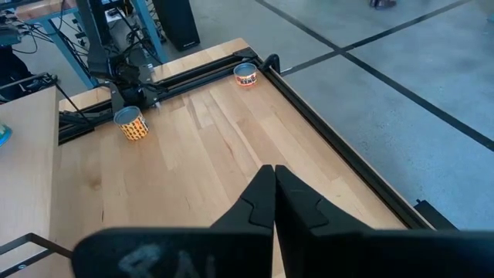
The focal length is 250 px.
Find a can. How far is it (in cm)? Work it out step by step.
Location: (129, 120)
Edges: (123, 108), (139, 138)
Apparent size = √((139 - 123)² + (138 - 108)²) = 34 px
True size ≈ 8.6 cm
Distance from the camera = focal length × true size / apparent size = 250 × 8.6 / 34 = 63.2 cm
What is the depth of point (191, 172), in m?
0.538
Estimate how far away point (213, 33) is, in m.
2.836
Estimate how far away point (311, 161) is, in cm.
51.7
